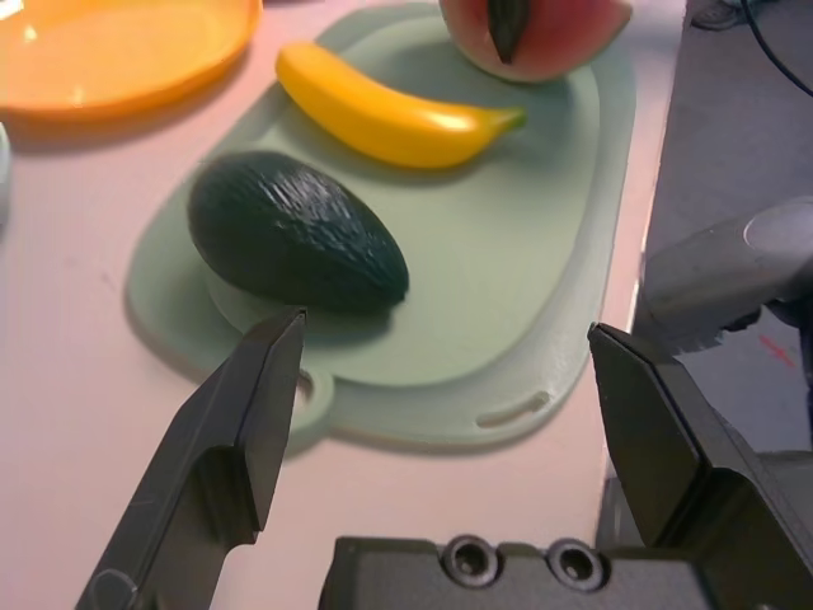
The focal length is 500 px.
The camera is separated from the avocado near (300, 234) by 17.8 centimeters.
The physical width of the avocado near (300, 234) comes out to 5.2 centimeters.
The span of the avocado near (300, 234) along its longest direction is 9.1 centimeters.
